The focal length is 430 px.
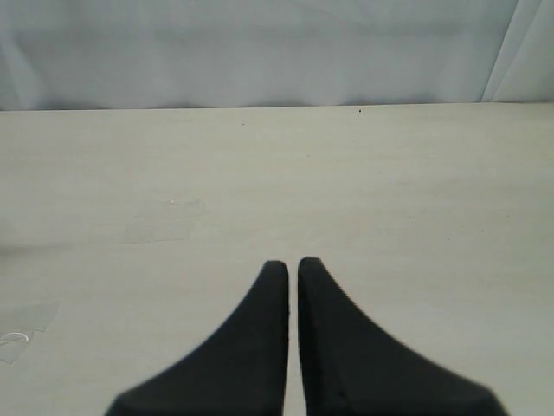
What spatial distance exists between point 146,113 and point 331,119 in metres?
0.290

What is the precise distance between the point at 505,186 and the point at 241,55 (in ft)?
1.362

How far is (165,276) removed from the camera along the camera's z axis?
15.05 inches

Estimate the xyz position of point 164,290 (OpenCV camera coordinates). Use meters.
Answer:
(-0.096, 0.085, 0.369)

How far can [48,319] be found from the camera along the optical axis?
1.130 feet

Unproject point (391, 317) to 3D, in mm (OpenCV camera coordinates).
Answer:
(94, 101, 347)

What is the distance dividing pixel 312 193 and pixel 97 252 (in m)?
0.235

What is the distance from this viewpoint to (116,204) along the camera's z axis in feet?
1.543

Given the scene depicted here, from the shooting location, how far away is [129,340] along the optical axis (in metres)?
0.328

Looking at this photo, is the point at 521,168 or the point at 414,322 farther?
the point at 521,168

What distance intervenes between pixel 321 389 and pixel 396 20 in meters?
0.667

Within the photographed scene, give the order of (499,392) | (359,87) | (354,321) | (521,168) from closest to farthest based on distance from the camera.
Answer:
(354,321) < (499,392) < (521,168) < (359,87)

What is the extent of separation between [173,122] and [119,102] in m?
0.120

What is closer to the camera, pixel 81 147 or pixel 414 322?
pixel 414 322

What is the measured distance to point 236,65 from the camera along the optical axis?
2.218 feet

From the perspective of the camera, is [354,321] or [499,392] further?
[499,392]

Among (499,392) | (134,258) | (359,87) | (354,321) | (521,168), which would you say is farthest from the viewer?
(359,87)

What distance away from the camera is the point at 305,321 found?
98mm

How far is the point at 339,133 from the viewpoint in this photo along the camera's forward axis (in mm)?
626

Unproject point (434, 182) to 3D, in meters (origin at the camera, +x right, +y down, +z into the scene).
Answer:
(0.191, -0.012, 0.517)

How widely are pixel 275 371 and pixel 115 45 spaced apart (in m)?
0.675

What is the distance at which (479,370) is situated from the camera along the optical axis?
12.18 inches

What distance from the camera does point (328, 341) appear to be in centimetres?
7.3
